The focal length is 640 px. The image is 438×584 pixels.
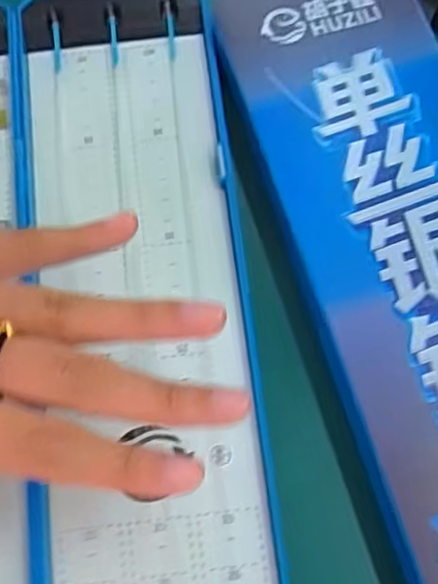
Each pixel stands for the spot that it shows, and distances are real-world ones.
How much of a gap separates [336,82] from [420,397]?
13.9cm

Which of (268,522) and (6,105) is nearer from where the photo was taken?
(268,522)

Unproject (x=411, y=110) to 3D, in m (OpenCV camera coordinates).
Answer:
(0.080, -0.073, 0.278)

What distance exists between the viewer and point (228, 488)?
22.9 cm

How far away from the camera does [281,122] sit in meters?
0.278

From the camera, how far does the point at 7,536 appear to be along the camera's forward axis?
22.4cm

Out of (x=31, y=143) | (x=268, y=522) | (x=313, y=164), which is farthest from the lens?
(x=31, y=143)

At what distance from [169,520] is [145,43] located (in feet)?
0.719

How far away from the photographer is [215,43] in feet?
1.006

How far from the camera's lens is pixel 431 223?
0.832ft

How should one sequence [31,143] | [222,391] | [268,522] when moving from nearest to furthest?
[222,391] → [268,522] → [31,143]

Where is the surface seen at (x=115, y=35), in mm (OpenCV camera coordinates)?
(-48, -116, 321)

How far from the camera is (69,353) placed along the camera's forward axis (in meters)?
0.194

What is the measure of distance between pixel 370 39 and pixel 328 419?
0.169 meters

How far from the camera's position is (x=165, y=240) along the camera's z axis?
0.275m

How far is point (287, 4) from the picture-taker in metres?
0.306

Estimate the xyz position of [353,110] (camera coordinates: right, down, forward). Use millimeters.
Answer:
(56, -72, 278)

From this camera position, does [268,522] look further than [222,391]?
Yes

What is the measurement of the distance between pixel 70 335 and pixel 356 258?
115 millimetres

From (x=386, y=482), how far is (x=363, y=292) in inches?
2.84

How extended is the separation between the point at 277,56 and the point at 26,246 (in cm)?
14.2

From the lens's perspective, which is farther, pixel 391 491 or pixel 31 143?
pixel 31 143

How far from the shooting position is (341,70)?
28.7 centimetres
